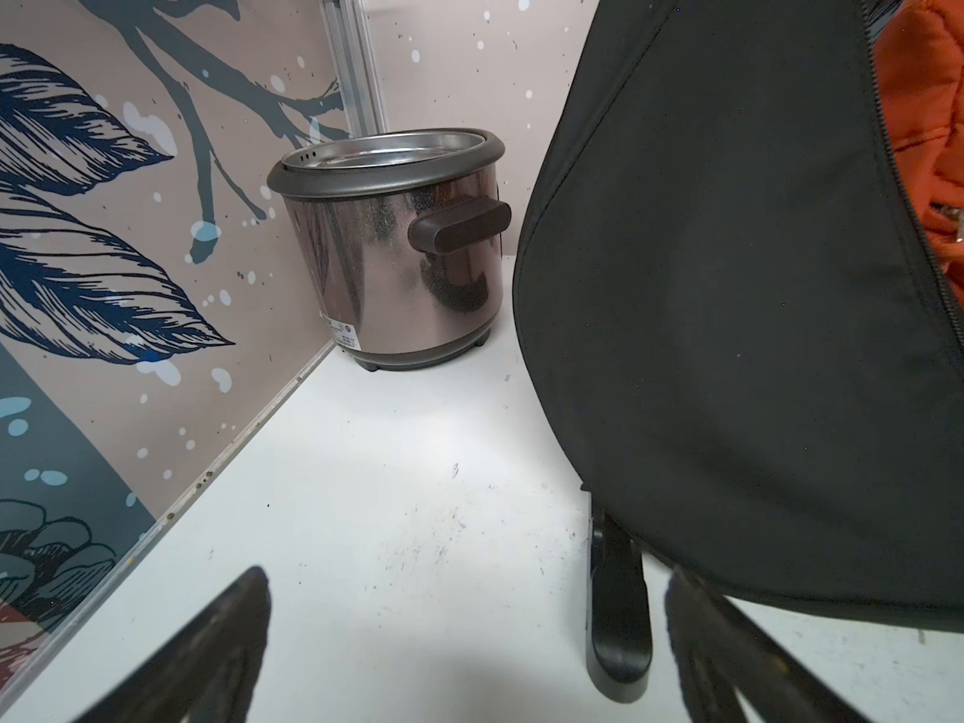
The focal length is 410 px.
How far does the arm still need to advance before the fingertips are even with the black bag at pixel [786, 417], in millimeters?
The black bag at pixel [786, 417] is 81 mm ahead.

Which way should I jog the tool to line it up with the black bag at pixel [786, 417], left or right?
I'm going with right.

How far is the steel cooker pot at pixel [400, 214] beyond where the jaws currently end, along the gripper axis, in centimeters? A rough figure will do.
Around 25 cm forward.

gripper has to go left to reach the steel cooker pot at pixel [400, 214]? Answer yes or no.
Yes

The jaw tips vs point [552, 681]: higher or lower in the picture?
The jaw tips are higher in the picture.

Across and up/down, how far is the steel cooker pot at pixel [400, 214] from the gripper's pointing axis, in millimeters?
To center the steel cooker pot at pixel [400, 214] on the tool axis, the gripper moves 46 mm left and 39 mm up.

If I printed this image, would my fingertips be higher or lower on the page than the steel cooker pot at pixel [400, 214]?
In the image, the fingertips appear lower than the steel cooker pot at pixel [400, 214].

